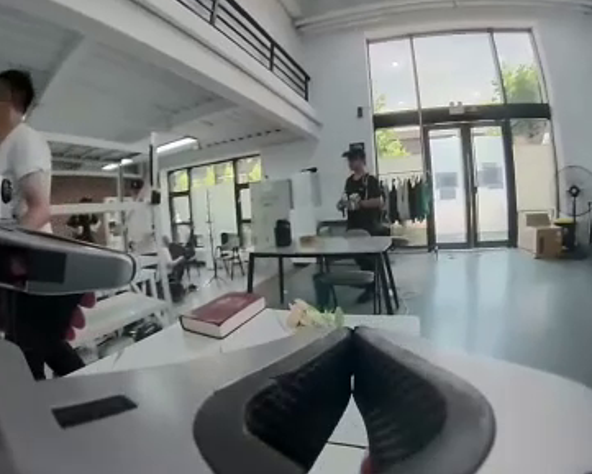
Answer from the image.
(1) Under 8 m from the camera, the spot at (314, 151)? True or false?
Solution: true
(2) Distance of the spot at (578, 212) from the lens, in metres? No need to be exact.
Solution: around 2.35 m
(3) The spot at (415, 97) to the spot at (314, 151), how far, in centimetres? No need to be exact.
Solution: around 228 cm
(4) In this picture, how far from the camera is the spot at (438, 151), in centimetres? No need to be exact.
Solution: around 391 cm
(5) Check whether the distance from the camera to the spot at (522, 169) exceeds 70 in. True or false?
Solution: true
